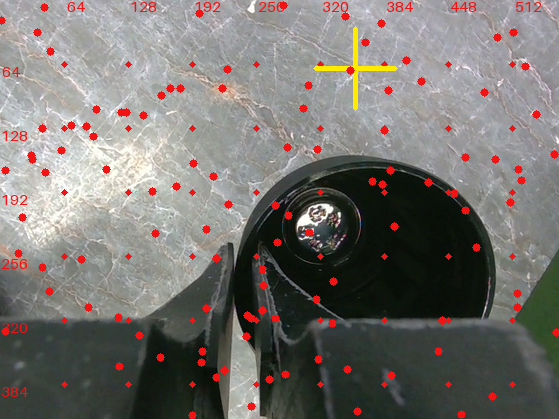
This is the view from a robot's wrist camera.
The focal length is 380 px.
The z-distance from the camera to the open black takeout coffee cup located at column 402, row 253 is 16.6 centimeters.
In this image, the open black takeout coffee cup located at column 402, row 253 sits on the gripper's right.
